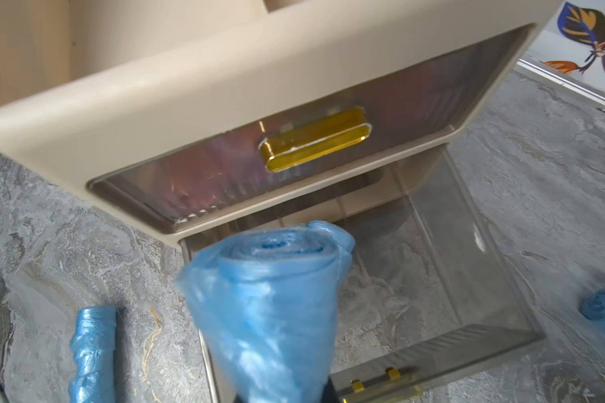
Input: Taking horizontal pixel position as a number rising toward the right, does the blue roll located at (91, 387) score higher than the gold handle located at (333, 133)?
Output: No.
Input: Would the blue roll be cut away before the middle if you cropped the photo bit by bit from its right side?
Output: No.
Input: If this image were projected onto a see-through screen, is the bottom drawer located at (434, 317) on the left or right for viewers behind the screen?
Output: Left.
